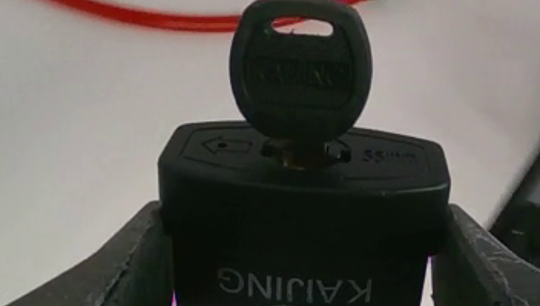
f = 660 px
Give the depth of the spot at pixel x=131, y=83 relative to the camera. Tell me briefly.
Measured from the camera, the spot at pixel x=131, y=83 is 43.3 cm away.
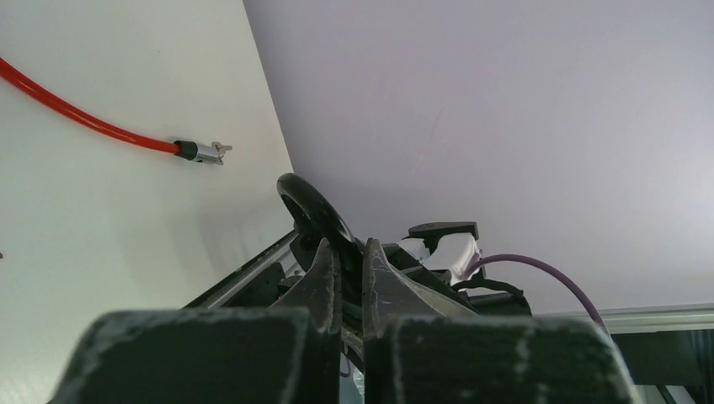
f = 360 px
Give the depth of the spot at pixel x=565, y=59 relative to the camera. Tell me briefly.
Measured from the camera, the spot at pixel x=565, y=59 is 59.2 cm away.
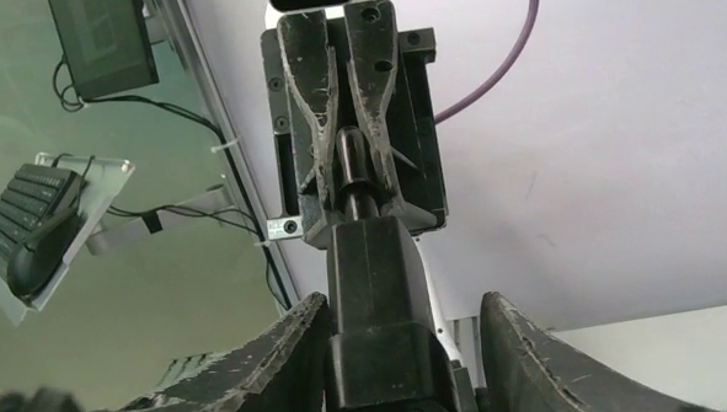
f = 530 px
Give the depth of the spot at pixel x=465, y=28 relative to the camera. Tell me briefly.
Measured from the camera, the spot at pixel x=465, y=28 is 68.7 cm away.
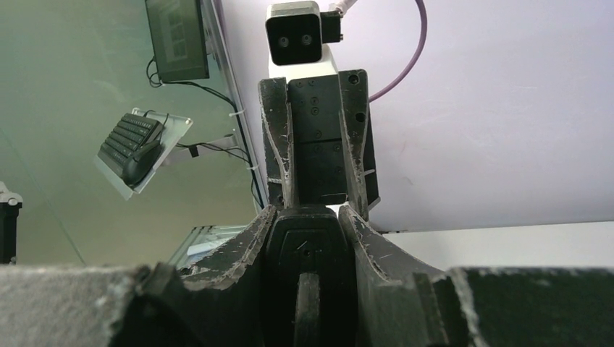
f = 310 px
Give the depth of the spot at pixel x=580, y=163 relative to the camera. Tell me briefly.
Measured from the camera, the spot at pixel x=580, y=163 is 76.7 cm away.
